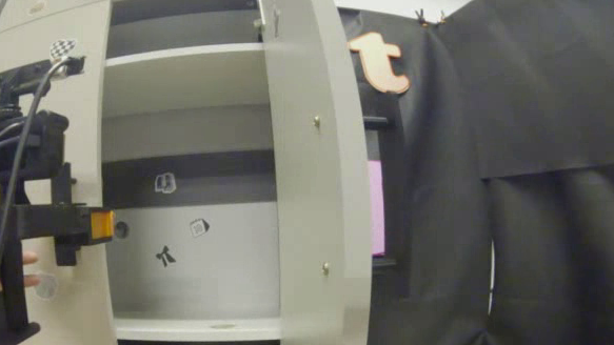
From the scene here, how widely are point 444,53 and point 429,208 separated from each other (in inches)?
26.70

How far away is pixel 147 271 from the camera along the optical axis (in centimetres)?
61.9

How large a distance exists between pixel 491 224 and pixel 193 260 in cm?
97.5

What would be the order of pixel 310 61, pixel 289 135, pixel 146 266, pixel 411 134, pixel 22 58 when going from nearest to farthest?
pixel 310 61, pixel 289 135, pixel 22 58, pixel 146 266, pixel 411 134

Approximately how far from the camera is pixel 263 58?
0.477m

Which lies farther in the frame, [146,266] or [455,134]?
[455,134]

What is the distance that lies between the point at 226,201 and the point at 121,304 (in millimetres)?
353

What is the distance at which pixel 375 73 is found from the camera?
108.8 cm

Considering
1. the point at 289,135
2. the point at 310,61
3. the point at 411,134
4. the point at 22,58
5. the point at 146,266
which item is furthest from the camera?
the point at 411,134

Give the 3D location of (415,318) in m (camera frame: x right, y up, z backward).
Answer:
(0.385, -0.507, -0.979)

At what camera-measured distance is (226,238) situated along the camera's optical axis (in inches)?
25.82

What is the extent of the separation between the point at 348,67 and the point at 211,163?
1.800 ft

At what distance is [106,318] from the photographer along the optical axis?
13.68 inches

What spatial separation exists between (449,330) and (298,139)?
1.092 meters

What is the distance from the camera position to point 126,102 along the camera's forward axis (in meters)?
0.572

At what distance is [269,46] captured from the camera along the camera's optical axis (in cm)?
39.6

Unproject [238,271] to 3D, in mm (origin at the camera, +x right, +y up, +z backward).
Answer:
(-137, -230, -650)

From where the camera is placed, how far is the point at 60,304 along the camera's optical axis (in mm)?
335

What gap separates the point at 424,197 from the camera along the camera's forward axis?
1035mm

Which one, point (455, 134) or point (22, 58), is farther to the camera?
point (455, 134)

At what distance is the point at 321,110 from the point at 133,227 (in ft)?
1.964

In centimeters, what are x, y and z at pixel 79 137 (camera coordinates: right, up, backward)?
(-29.5, 7.0, -37.8)

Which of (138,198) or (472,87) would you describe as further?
(472,87)
